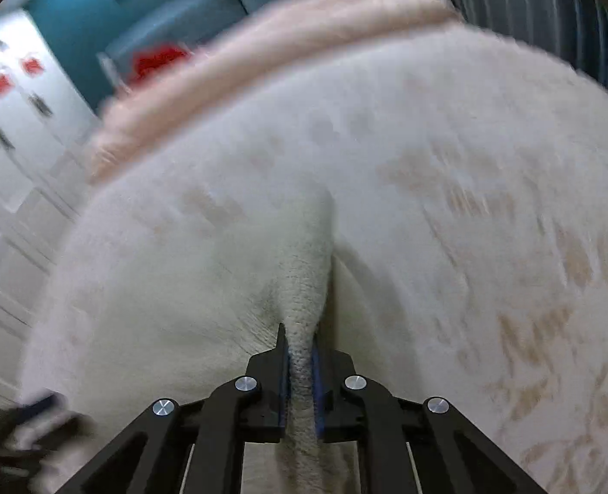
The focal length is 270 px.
- line length the garment at column 294, row 278 to the spot at pixel column 198, row 129 (cm): 67.7
- the spot at pixel column 333, row 174 distance to camera (cm): 30.1
- lens-to-spot at pixel column 390, row 379 distance (cm): 14.9
- distance from camera to the spot at pixel column 448, row 308 (cm): 16.3
